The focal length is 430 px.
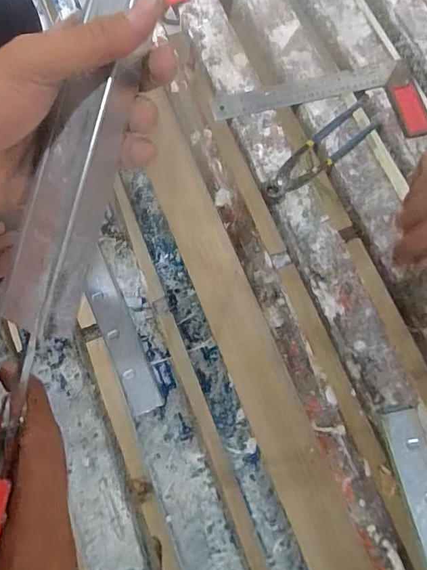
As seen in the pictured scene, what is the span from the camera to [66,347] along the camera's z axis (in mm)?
568

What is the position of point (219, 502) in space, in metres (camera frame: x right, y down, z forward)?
(-0.001, 0.239, 0.581)

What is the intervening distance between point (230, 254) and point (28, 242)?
2.115m

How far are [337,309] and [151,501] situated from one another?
1.066 ft

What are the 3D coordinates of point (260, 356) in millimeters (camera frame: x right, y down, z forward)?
(204, 292, 2246)

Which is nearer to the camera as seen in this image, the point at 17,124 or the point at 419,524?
the point at 17,124

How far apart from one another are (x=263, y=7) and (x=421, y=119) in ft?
0.962

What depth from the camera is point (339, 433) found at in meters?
0.601

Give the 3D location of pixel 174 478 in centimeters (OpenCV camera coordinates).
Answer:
(-5.5, 21.7, 57.6)

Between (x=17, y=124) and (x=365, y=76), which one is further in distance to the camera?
(x=365, y=76)

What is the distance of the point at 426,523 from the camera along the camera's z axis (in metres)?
0.547

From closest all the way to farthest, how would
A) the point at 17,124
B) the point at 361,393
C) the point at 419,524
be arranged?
the point at 17,124 < the point at 419,524 < the point at 361,393

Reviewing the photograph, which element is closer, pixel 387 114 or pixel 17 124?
pixel 17 124

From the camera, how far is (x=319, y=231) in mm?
602

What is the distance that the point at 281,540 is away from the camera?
58.4cm

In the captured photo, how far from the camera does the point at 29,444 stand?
20.6cm

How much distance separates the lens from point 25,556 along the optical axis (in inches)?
7.61

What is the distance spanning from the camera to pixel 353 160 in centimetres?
61.9

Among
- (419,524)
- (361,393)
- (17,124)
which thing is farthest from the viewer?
(361,393)

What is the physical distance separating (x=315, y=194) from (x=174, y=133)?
5.861ft

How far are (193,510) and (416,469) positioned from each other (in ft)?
0.827

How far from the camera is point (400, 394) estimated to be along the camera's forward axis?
0.602 meters

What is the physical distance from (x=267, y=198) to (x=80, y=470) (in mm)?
418
